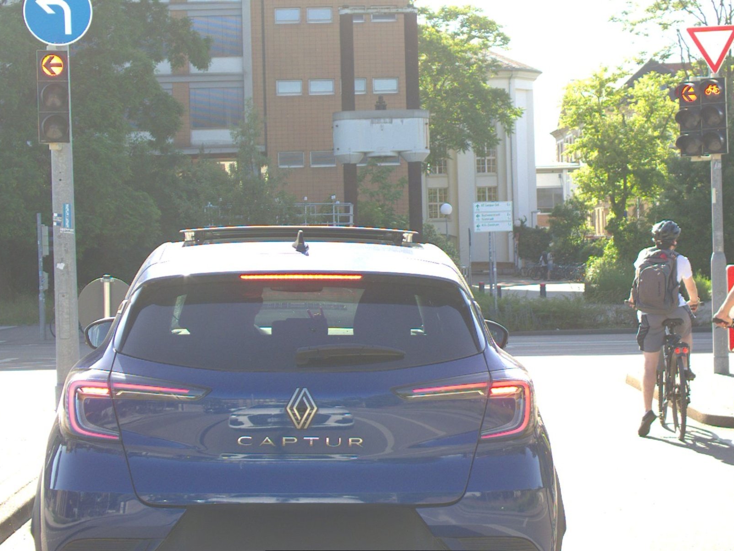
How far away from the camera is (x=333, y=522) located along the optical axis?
15.9 ft

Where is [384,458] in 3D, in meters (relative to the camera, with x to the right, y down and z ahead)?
(0.05, 0.57, 4.91)

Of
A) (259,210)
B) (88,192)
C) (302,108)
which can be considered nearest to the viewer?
(259,210)

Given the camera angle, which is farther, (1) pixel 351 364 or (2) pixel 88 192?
(2) pixel 88 192

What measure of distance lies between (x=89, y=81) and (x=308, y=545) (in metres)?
50.8

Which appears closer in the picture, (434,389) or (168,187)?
(434,389)

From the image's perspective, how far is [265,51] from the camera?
7925 centimetres

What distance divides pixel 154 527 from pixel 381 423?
30.3 inches

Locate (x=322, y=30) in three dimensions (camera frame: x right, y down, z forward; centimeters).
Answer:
(-226, -1227, 7937)

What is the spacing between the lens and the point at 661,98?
79.4 metres

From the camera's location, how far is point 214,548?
15.9ft

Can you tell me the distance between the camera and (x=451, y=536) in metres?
4.87

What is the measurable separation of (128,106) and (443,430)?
164ft

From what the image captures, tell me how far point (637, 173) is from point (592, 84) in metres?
5.54

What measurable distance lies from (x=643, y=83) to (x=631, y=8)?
404cm

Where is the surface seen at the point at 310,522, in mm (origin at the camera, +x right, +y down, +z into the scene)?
(-174, 755, 4849)

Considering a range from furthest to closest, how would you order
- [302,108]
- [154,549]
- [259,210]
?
1. [302,108]
2. [259,210]
3. [154,549]

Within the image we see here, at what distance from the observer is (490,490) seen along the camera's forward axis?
194 inches

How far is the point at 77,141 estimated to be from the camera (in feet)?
173

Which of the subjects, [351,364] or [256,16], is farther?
[256,16]

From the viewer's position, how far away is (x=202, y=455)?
16.0 feet

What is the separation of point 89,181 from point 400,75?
30108 millimetres

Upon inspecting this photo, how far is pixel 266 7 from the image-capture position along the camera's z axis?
260 ft
